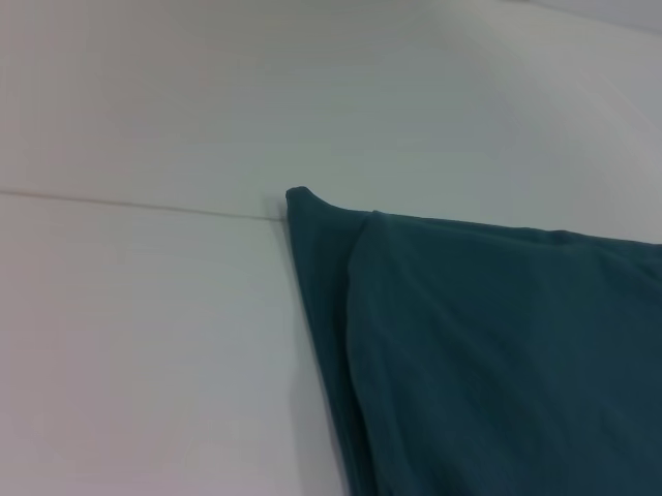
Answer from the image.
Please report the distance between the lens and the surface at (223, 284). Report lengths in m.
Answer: 0.289m
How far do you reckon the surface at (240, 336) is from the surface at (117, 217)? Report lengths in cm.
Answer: 9.2cm
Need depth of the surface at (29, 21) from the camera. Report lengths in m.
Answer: 0.440m
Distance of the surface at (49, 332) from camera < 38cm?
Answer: yes
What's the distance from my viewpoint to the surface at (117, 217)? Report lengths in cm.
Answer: 30.6cm
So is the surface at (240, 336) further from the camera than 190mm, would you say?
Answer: yes
